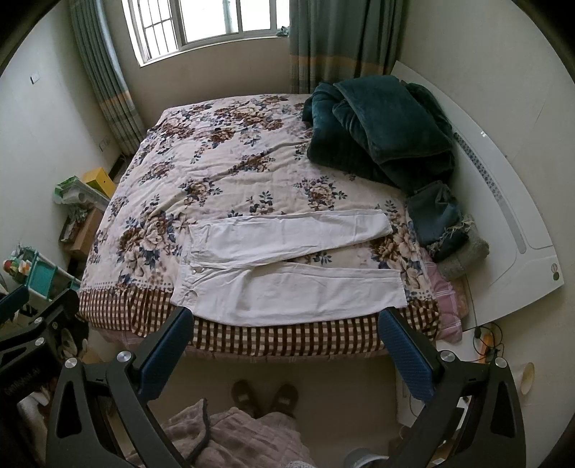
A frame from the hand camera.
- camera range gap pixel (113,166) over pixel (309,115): 57.7 centimeters
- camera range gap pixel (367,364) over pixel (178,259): 22.9 centimeters
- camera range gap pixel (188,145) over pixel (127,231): 31.0 centimeters
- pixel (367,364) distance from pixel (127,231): 147.1 centimeters
